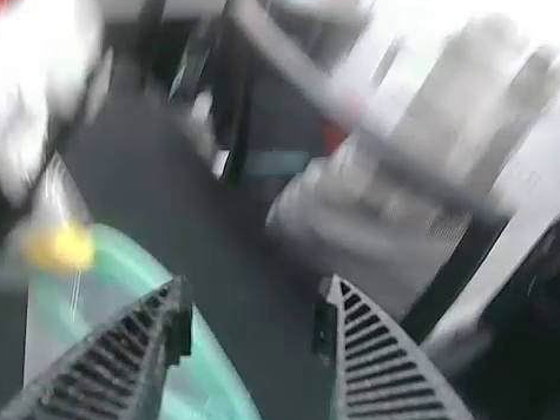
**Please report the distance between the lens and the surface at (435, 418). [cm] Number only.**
8.6

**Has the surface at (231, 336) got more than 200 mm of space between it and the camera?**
yes

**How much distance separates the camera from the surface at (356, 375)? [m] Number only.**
0.094

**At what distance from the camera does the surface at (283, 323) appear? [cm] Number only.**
51.6

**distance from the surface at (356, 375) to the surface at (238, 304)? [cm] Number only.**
42.4

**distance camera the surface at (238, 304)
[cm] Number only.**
51.0

